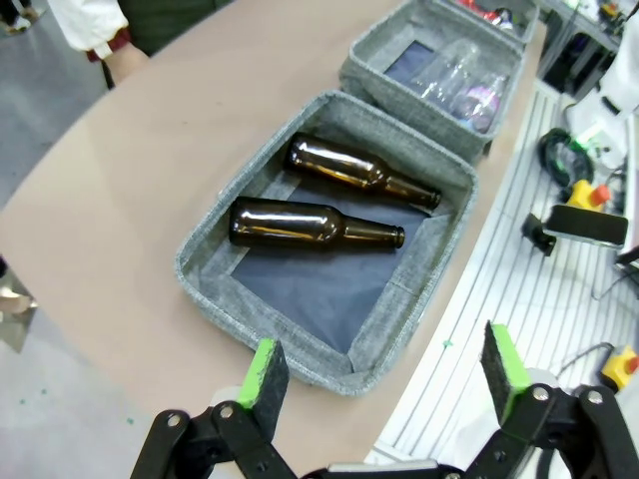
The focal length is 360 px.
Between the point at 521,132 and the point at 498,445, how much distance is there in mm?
853

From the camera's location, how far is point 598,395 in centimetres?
8.1

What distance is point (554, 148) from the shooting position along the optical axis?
0.70m

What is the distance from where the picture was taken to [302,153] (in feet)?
1.32

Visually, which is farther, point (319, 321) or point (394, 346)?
point (319, 321)

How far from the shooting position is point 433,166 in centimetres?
40.6

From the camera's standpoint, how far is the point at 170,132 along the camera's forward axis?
1.532ft

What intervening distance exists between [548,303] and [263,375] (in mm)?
654

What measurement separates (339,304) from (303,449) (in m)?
0.16

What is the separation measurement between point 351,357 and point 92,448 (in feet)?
3.96

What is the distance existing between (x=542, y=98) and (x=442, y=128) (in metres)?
0.65

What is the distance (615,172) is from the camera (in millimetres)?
706

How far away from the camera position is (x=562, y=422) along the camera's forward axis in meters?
0.08

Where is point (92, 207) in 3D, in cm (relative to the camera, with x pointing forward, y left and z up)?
(41.4, 30.3, 5.1)

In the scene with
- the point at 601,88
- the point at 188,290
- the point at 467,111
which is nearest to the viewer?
the point at 188,290

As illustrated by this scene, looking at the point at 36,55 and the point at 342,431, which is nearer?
the point at 342,431

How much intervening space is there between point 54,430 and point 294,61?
143.9cm

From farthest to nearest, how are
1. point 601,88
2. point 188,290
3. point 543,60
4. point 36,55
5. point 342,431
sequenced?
point 36,55, point 543,60, point 601,88, point 342,431, point 188,290

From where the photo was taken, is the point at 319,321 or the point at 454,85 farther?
the point at 454,85

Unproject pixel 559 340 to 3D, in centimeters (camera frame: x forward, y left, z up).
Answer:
(56.0, -44.9, -18.0)

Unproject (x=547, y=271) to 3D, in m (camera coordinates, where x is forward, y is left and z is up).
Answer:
(0.609, -0.443, -0.052)

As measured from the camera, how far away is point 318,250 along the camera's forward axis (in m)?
0.41

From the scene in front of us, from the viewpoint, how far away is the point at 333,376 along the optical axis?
0.35m
